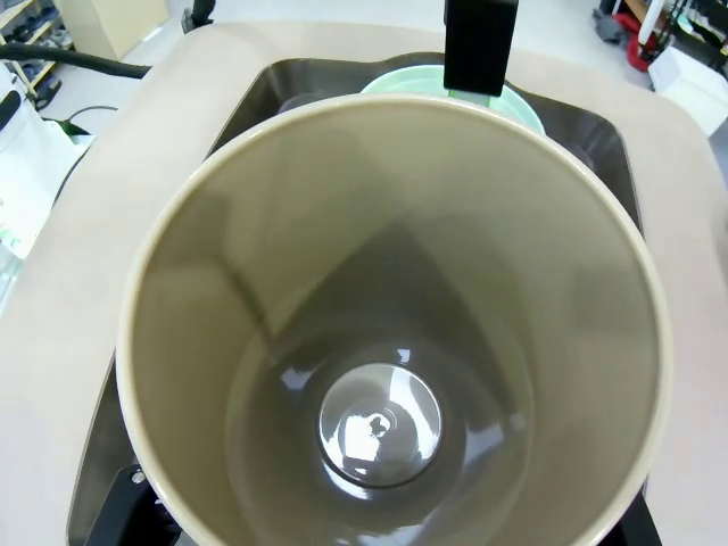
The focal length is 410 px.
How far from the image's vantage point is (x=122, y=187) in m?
0.280

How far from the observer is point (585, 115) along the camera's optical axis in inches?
11.11

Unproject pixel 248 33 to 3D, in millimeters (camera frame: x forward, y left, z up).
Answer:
(374, 130, 267)

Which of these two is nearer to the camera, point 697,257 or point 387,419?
point 387,419

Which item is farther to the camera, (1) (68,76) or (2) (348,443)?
(1) (68,76)

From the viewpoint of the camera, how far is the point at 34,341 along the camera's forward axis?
0.223 metres

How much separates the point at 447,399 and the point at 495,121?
10.7 cm

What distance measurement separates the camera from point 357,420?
15.7 centimetres

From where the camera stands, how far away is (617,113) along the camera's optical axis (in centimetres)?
32.1

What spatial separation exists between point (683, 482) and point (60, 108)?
8.570 feet

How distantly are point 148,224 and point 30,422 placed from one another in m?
0.166

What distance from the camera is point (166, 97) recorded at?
0.328 metres

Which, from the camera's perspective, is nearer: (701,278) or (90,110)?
(701,278)

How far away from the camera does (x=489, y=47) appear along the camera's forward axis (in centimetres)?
15.6

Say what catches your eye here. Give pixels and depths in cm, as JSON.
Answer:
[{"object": "cup", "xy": [374, 342], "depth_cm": 16.4}]

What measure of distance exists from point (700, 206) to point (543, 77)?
189 millimetres

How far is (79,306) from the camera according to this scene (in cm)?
23.5

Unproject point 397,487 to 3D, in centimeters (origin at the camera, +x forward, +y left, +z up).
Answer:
(14.5, -1.1, -7.8)
